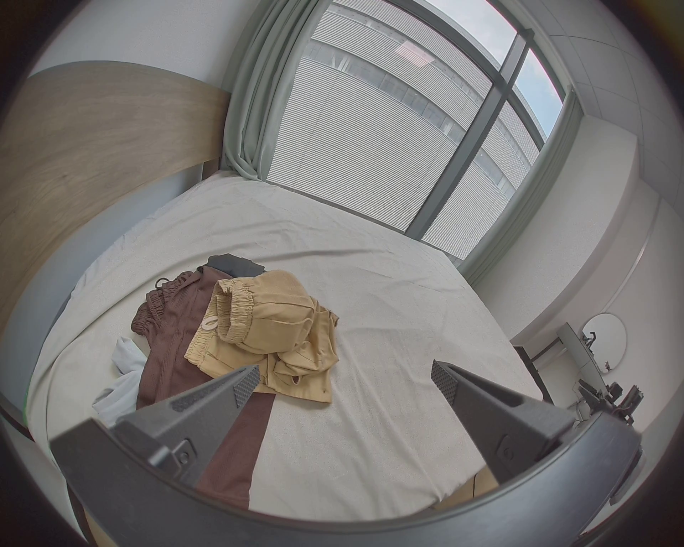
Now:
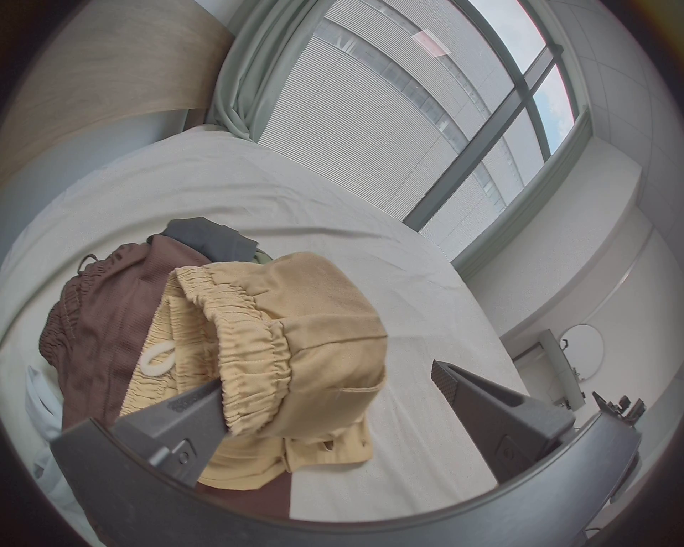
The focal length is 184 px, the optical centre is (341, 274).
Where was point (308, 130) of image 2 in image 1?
[306, 165]
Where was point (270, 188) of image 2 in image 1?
[275, 223]
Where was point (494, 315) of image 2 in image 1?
[507, 313]
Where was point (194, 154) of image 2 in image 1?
[216, 202]
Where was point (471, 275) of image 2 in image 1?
[481, 276]
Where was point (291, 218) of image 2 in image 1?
[290, 246]
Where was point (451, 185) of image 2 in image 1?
[444, 192]
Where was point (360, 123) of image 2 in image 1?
[349, 151]
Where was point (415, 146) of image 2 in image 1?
[403, 163]
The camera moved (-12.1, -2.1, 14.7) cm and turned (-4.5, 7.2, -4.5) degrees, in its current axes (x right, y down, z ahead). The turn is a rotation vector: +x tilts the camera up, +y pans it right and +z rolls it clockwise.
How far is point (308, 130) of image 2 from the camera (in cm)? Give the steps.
Match in image 1: (306, 165)
Lens distortion: too large to triangulate
Depth ≈ 87.7 cm
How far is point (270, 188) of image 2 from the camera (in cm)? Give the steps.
Match in image 1: (275, 223)
Lens distortion: too large to triangulate
Depth ≈ 51.6 cm
